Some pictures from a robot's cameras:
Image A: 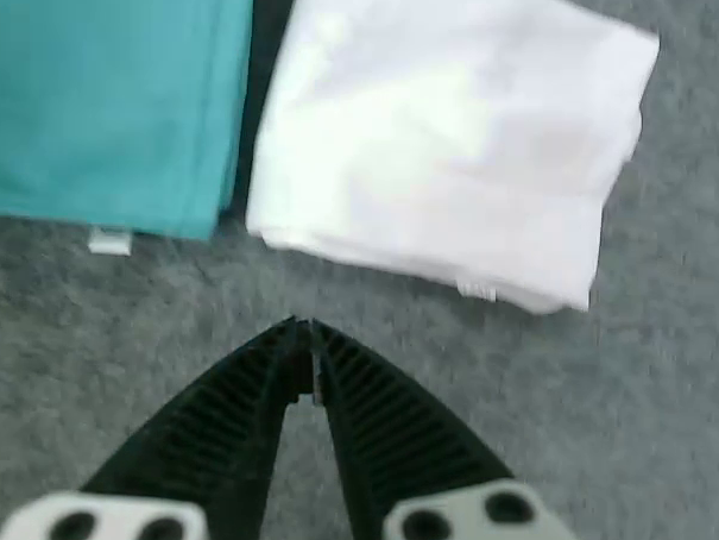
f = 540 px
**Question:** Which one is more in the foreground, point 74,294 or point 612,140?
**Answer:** point 74,294

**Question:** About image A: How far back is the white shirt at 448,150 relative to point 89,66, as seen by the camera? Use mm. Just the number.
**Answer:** 32

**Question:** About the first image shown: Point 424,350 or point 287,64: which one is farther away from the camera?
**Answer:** point 424,350

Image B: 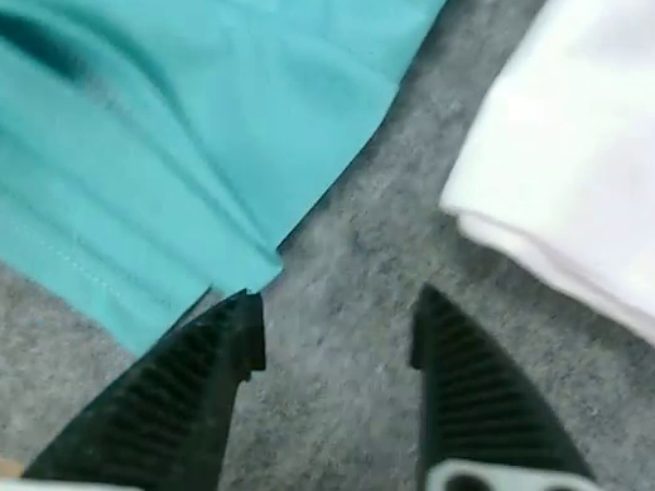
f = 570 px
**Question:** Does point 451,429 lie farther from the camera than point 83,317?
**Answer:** no

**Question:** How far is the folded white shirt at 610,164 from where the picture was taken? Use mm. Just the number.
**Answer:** 164

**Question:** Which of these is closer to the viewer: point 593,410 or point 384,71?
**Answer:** point 384,71

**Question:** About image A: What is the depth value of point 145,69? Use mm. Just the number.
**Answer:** 205

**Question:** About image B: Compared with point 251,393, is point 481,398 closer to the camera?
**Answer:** yes

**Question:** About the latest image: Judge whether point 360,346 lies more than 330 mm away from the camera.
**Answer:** no

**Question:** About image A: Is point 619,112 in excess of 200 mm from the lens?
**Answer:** yes

